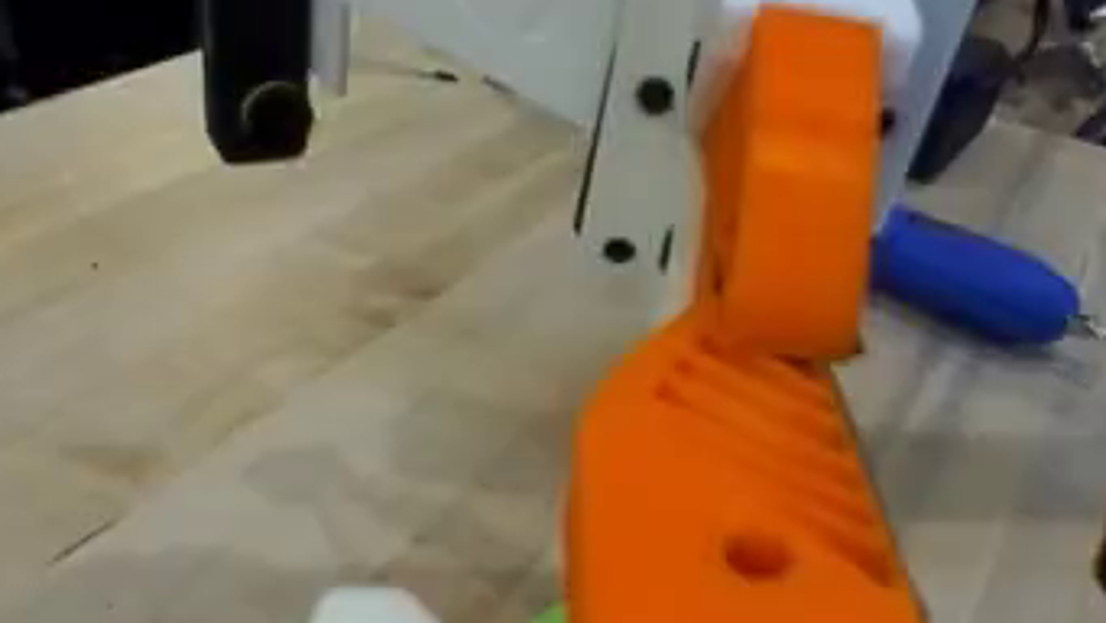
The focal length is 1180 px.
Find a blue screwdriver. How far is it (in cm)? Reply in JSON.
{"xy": [968, 274], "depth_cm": 58.9}
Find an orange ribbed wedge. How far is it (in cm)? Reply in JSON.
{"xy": [744, 592], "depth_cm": 12.8}
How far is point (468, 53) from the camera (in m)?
0.29
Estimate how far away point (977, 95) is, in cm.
80.3
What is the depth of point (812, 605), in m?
0.13
